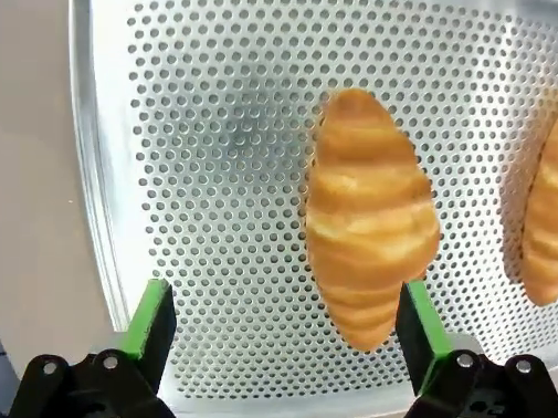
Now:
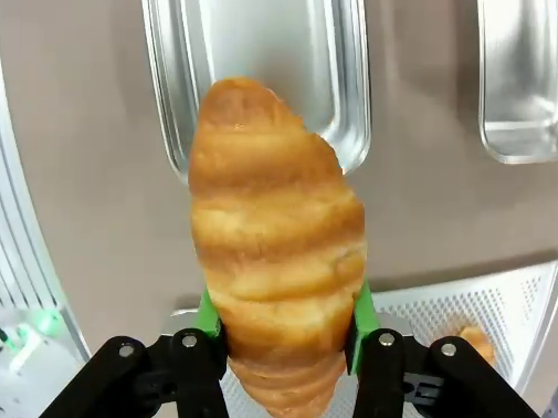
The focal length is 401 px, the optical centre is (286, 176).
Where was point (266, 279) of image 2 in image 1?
moved
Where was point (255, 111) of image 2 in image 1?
moved
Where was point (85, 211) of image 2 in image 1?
out of view
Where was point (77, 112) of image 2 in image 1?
out of view
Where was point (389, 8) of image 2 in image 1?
out of view
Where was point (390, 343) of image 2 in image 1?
on the gripper
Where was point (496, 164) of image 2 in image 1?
out of view
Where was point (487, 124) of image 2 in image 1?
out of view
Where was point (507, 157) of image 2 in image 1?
out of view
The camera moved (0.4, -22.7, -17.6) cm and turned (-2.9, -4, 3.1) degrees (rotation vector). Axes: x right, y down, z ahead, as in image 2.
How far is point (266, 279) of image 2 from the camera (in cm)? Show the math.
Same point in image 1: it moved, so can't triangulate
Estimated depth ≈ 10.3 cm
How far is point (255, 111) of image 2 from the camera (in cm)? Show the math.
Same point in image 1: it moved, so can't triangulate
Estimated depth ≈ 10.7 cm
